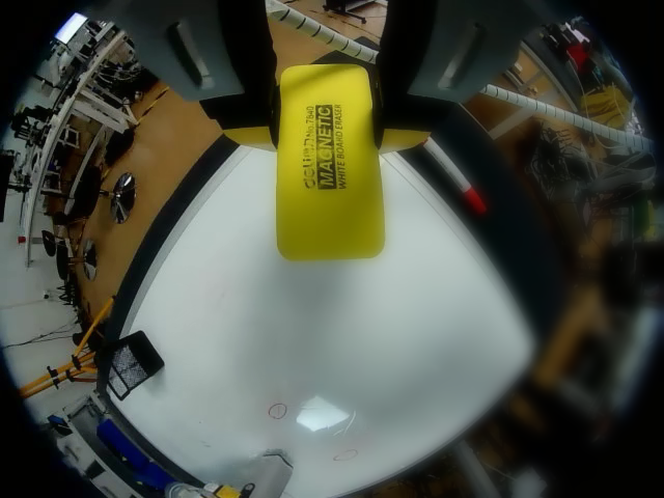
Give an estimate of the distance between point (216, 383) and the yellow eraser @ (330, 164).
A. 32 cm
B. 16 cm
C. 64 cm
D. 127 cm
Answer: A
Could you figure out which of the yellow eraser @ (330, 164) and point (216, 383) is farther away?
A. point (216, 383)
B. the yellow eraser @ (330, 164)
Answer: A
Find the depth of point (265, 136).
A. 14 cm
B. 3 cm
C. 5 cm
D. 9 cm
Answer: D
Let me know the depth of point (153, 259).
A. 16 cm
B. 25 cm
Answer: B
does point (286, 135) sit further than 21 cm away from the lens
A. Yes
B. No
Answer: B
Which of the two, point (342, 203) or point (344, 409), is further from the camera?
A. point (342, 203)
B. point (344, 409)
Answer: B
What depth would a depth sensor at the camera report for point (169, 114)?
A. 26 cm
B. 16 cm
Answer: A
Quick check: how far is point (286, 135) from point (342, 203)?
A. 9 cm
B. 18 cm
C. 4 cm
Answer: C
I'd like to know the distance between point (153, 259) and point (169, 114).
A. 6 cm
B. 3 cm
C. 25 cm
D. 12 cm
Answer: C
